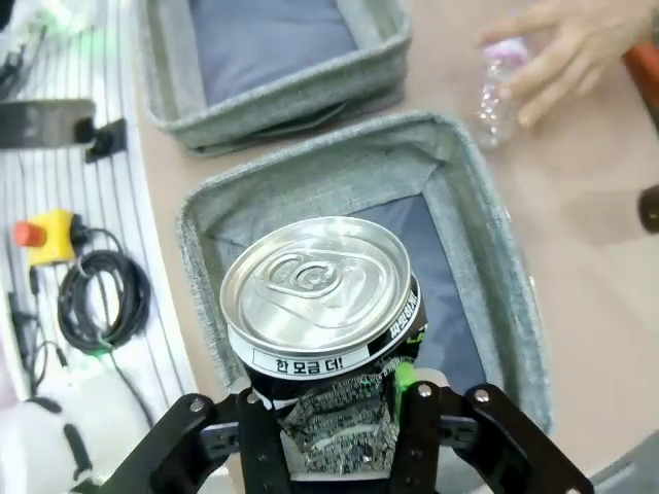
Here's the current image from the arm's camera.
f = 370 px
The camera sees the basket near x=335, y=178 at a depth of 31.3 centimetres.
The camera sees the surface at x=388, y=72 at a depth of 27.2 centimetres.
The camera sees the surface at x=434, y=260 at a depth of 31.2 centimetres.
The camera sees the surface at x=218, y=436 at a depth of 9.9 centimetres.
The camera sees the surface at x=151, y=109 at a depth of 25.9 centimetres.
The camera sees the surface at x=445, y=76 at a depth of 33.6 centimetres.
